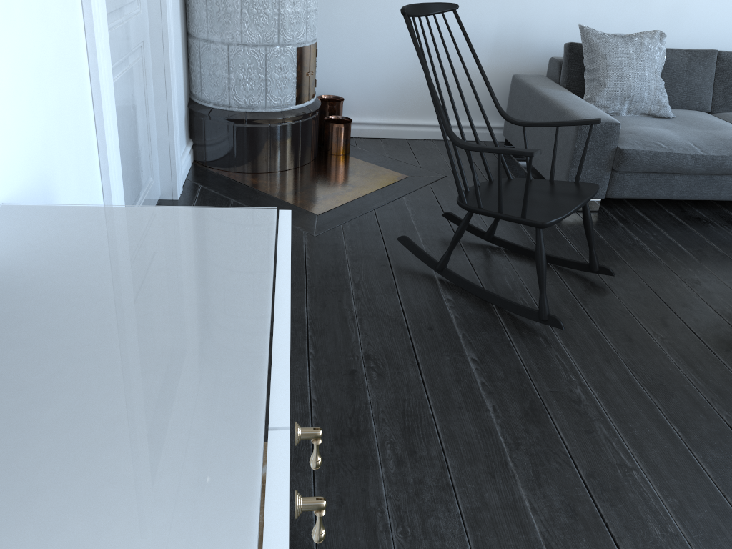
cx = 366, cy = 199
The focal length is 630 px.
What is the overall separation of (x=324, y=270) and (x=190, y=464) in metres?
7.35

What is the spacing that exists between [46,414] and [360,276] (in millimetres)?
7867

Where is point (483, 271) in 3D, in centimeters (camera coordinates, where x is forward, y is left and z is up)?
(258, -48, -29)

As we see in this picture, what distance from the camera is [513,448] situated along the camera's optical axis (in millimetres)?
1697

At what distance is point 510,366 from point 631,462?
45 cm

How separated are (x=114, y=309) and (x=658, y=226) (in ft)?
27.4

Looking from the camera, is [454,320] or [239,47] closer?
[454,320]

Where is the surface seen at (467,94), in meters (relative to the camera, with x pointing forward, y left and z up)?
(4.09, -0.66, 0.68)

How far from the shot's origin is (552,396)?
1899mm

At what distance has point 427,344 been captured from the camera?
6.89 feet

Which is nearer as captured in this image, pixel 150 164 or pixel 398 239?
pixel 398 239

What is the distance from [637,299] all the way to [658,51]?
1761mm

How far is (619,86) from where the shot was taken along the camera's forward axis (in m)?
3.42

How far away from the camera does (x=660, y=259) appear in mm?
2779

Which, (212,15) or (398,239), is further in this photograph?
(212,15)

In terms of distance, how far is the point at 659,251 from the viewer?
112 inches

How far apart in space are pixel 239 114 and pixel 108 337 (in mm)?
7185

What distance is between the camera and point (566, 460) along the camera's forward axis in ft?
5.48

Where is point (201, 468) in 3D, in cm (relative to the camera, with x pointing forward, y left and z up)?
(863, 226, -369)

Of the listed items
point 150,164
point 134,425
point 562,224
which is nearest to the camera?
point 150,164

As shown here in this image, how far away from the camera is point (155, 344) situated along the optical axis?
30.8 ft

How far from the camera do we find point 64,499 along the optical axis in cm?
805

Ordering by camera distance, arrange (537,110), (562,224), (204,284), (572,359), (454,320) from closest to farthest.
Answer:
(572,359) → (454,320) → (562,224) → (537,110) → (204,284)
